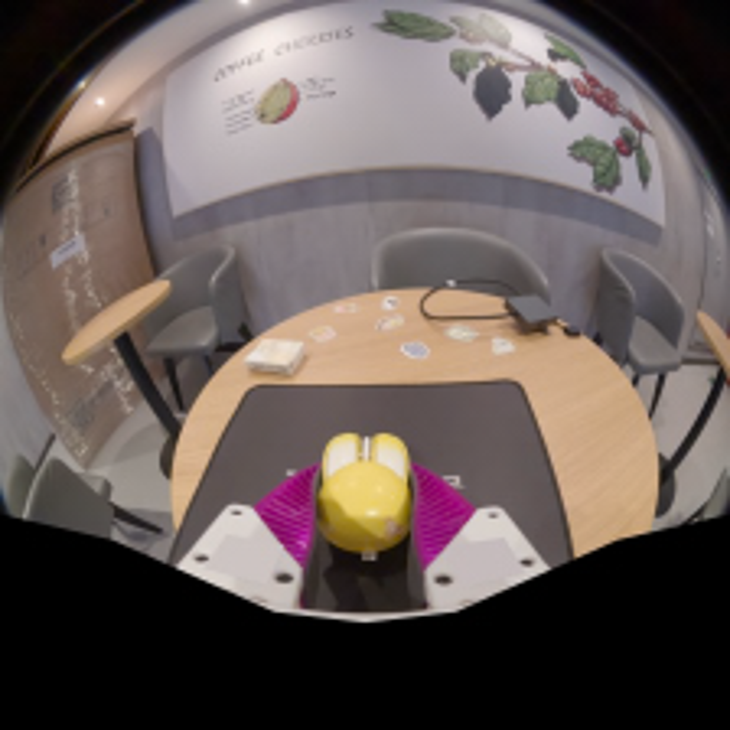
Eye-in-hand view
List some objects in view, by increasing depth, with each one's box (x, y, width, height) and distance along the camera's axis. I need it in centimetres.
1. black desk mat: [169, 381, 405, 232]; 22.9 cm
2. small sticker: [492, 339, 23, 16]; 33.7 cm
3. small sticker: [401, 342, 29, 16]; 34.8 cm
4. small sticker: [446, 326, 33, 16]; 36.8 cm
5. small sticker: [310, 326, 26, 16]; 40.1 cm
6. small sticker: [375, 313, 29, 19]; 41.1 cm
7. gray chair: [372, 228, 179, 72]; 104.0 cm
8. gray chair: [143, 244, 108, 167]; 144.1 cm

